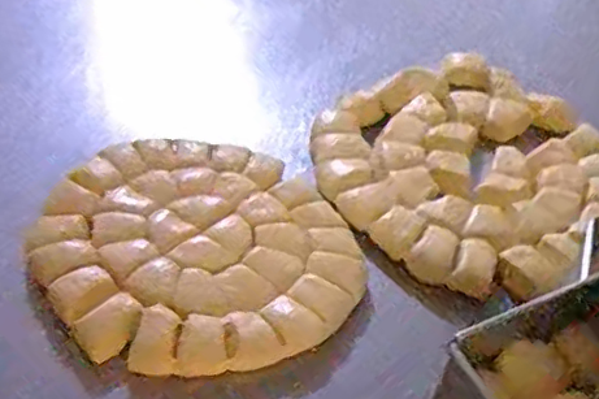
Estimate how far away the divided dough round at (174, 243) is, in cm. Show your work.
Edges: (25, 256), (365, 258)
Real span: about 30.2 cm
Span in the image = sqrt((365 - 25)^2 + (258 - 256)^2) = 340 px
Focal length: about 720 px
Distance = focal length * real span / span in the image = 720 * 30.2 / 340 = 64.0 cm
